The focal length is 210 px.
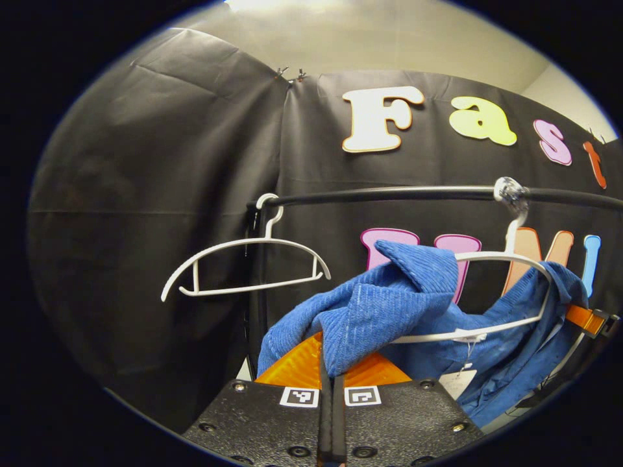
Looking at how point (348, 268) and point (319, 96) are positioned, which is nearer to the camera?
point (348, 268)

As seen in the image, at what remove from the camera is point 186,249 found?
0.40 m

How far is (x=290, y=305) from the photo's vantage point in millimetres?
596

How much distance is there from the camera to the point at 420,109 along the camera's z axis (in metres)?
0.48

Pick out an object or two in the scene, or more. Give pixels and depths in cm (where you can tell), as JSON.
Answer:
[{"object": "paper tag", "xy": [453, 383]}, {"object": "white hanger", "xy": [498, 255]}, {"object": "black upright post", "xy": [254, 311]}, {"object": "blue corduroy garment", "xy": [385, 311]}, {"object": "black rail", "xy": [385, 193], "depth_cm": 23.3}]

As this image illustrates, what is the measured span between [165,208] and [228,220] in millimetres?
187

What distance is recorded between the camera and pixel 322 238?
0.58m

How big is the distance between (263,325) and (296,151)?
0.60 metres

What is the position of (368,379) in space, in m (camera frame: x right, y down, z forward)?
(0.026, 0.081, 0.075)

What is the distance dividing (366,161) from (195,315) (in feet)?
2.15

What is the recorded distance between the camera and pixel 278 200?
354 mm

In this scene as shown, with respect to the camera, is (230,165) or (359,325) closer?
(359,325)

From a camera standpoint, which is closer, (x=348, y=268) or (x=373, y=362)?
(x=373, y=362)

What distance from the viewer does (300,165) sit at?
64.7cm

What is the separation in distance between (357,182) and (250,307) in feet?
1.77

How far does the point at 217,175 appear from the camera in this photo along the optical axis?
476 mm

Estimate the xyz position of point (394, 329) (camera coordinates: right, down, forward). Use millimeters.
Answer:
(45, 61, 97)

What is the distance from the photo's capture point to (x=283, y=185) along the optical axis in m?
0.66
